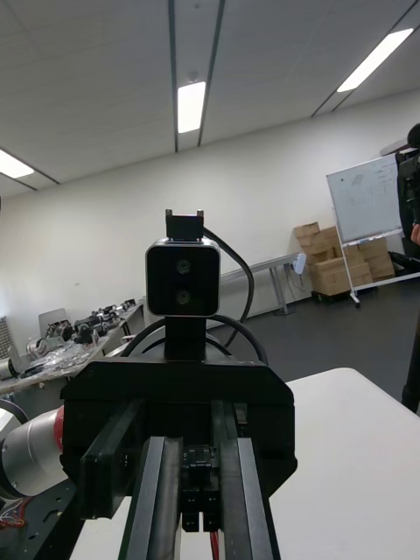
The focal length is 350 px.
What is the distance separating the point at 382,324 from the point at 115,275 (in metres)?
3.56

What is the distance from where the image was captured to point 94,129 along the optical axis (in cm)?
383.3

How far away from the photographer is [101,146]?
4287 millimetres

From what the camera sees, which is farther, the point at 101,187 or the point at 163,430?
the point at 101,187

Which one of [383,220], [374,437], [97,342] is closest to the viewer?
[374,437]

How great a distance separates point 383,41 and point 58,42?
10.512ft

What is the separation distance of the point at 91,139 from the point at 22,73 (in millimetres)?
1427

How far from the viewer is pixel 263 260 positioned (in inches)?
201.47

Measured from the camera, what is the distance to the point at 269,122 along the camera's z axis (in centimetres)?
502.6

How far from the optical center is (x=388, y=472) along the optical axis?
0.59 meters

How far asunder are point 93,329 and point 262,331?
7.578ft

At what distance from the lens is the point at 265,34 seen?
295.0 centimetres

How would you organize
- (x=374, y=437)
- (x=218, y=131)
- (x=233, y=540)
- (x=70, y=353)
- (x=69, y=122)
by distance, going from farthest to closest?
(x=218, y=131), (x=69, y=122), (x=70, y=353), (x=374, y=437), (x=233, y=540)

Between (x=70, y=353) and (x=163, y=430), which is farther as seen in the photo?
(x=70, y=353)

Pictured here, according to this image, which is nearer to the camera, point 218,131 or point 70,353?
point 70,353

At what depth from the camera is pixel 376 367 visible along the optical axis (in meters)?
2.71

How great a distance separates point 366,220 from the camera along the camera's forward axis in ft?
14.65

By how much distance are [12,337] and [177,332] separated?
18.576 ft

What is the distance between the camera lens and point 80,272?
5.08 metres

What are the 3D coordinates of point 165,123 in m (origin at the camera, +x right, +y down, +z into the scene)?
(-0.478, -1.910, 4.159)

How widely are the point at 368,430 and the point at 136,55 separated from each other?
3065mm

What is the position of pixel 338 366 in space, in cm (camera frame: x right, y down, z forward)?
(113.6, 72.8, 292.7)

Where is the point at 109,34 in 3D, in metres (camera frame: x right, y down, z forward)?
(-0.680, -1.758, 2.423)
